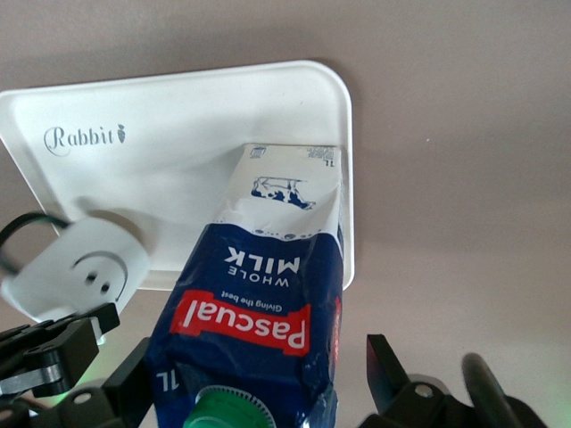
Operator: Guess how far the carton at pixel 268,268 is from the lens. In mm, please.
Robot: 161
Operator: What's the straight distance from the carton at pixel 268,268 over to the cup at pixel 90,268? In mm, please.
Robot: 220
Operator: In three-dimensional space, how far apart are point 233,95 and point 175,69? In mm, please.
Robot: 49
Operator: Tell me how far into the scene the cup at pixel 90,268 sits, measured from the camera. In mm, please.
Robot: 304
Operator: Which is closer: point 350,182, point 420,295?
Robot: point 350,182
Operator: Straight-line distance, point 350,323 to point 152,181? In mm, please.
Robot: 255
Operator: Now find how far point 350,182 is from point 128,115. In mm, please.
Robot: 190
